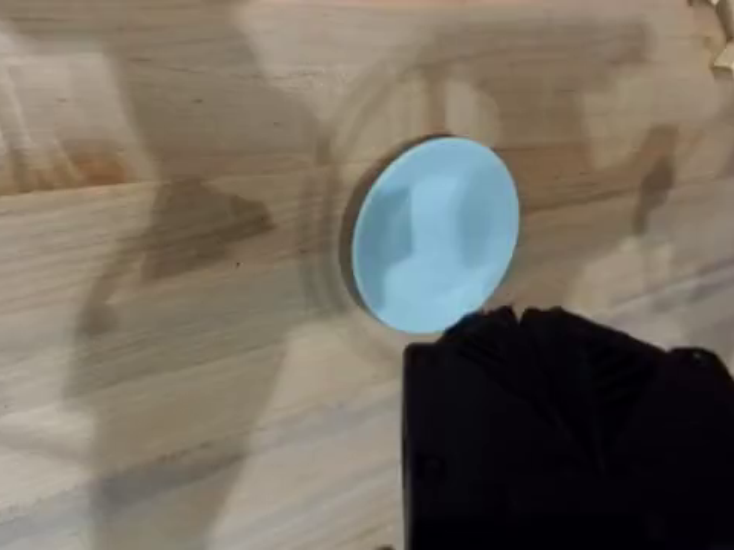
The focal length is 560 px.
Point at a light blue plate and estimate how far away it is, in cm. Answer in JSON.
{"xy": [435, 239], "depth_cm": 32.1}
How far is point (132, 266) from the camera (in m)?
0.242
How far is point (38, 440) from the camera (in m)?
0.246
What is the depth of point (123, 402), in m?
0.260
